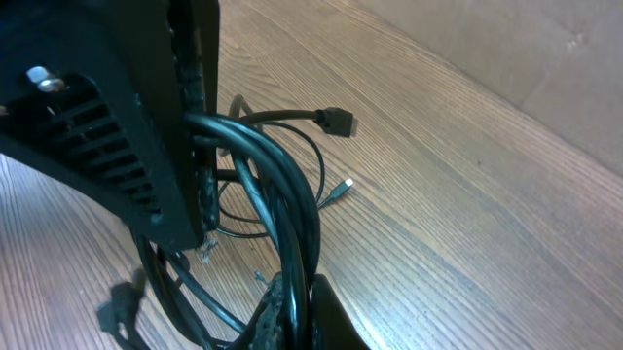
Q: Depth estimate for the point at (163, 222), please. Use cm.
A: 9.7 cm
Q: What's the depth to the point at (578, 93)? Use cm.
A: 40.0 cm
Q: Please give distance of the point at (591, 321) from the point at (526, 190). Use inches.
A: 6.1 in
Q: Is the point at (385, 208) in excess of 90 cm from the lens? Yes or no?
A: no
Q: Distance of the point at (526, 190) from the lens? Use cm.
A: 40.3 cm
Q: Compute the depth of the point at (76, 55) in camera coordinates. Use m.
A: 0.062 m
